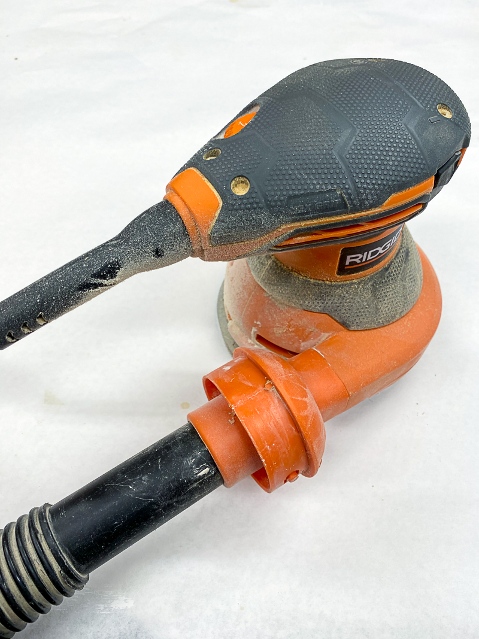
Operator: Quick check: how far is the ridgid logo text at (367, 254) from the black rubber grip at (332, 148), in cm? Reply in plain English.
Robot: The actual distance between the ridgid logo text at (367, 254) and the black rubber grip at (332, 148) is close to 7.7 cm.
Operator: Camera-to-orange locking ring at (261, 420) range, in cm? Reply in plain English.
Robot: Along the camera's viewing axis, the orange locking ring at (261, 420) is 46.0 cm out.
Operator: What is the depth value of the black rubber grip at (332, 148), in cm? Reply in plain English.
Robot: The black rubber grip at (332, 148) appears at a camera distance of 43.8 cm.
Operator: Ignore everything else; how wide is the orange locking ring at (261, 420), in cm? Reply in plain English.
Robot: The real width of the orange locking ring at (261, 420) is roughly 6.7 cm.
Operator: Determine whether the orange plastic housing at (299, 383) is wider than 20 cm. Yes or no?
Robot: No
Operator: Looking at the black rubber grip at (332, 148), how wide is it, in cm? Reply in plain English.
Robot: A gripper closing on the black rubber grip at (332, 148) needs an opening of about 7.8 cm.
